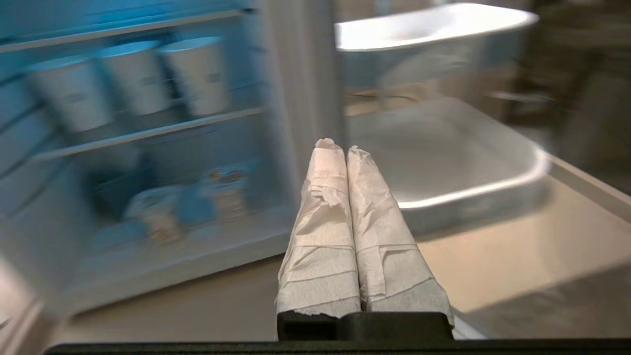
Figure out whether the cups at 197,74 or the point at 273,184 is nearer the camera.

Measured from the camera, the closer of the point at 273,184 and the cups at 197,74 is the cups at 197,74.

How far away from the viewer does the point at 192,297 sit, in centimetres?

The point at 192,297 appears at a camera distance of 42.9 cm.

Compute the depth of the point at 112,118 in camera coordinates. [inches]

The point at 112,118 has a depth from the camera of 18.1 in.

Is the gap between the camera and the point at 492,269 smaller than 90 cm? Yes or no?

yes

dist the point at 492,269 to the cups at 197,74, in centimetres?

Between the point at 492,269 and the cups at 197,74, the distance is 46.7 cm.

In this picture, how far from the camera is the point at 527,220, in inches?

The distance from the camera to the point at 527,220 is 19.6 in.

